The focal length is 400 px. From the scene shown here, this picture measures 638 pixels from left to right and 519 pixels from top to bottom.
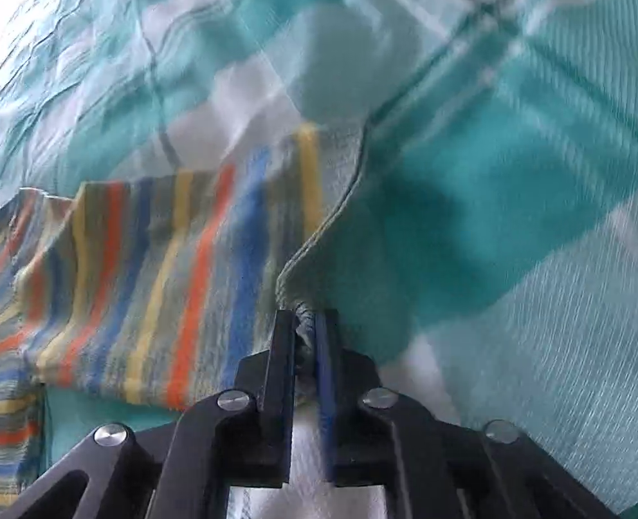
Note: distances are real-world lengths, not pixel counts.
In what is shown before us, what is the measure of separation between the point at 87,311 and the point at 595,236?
231 millimetres

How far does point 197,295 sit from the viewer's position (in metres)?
0.157

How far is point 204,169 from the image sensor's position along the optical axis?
0.173 m

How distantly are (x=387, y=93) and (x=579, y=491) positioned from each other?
0.137 meters

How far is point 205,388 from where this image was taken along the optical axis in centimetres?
14.2

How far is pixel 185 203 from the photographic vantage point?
17.6cm

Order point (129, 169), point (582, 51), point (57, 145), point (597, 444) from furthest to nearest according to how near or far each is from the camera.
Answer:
point (57, 145) > point (129, 169) > point (582, 51) > point (597, 444)

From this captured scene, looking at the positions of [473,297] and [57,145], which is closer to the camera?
[473,297]

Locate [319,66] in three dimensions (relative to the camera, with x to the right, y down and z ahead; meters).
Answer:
(0.001, -0.082, 0.154)

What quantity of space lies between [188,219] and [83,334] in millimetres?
92

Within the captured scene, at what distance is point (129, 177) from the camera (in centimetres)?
20.0

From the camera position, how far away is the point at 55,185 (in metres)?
0.241

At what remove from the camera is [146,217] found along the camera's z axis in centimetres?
18.6

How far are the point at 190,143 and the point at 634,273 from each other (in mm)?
192

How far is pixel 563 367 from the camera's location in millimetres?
92

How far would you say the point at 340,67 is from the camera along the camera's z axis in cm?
14.9

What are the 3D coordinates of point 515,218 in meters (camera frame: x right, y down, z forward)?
(0.059, -0.011, 0.108)

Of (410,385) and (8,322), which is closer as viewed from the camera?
(410,385)

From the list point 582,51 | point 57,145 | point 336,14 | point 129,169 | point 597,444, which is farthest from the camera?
point 57,145

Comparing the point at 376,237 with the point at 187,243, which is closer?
the point at 376,237

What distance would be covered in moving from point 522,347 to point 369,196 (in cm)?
7.0

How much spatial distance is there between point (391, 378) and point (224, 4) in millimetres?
228

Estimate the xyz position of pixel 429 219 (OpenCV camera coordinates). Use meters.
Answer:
(0.035, -0.012, 0.122)
